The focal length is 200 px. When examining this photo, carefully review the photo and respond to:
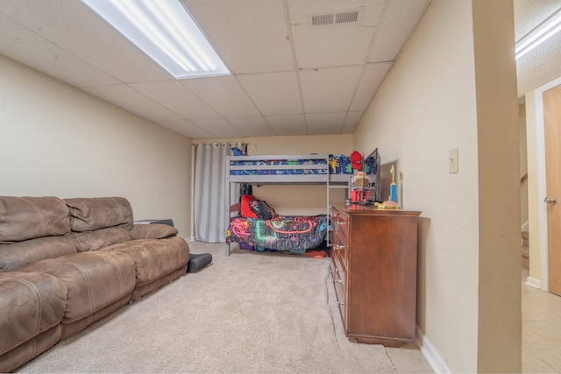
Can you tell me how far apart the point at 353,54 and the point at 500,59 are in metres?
1.04

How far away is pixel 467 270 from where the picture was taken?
924 millimetres

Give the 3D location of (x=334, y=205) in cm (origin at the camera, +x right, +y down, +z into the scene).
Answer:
(60, 21, 224)

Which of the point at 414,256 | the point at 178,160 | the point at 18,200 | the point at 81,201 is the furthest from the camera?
the point at 178,160

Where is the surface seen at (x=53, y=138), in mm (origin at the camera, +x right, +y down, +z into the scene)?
(-2395, -508, 2115)

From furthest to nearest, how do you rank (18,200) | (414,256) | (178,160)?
(178,160)
(18,200)
(414,256)

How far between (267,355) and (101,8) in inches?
97.3

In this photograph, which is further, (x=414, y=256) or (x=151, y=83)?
(x=151, y=83)

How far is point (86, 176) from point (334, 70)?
308 cm

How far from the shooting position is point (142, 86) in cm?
227

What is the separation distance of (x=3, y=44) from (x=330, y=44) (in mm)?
2610

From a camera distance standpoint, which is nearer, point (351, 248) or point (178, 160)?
point (351, 248)

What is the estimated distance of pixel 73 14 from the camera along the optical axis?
1342 mm

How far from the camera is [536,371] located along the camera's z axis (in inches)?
42.8

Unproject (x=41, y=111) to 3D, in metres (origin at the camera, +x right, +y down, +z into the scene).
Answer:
(-2.41, -0.76, 2.02)

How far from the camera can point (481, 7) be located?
92 centimetres

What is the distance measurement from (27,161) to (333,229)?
3.17 m

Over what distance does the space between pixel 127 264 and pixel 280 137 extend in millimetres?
3362

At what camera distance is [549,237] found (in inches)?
79.4

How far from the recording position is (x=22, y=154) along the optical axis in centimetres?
190

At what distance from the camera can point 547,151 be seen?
6.70ft

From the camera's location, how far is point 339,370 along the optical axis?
1.11 m

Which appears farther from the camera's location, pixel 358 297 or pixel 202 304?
pixel 202 304
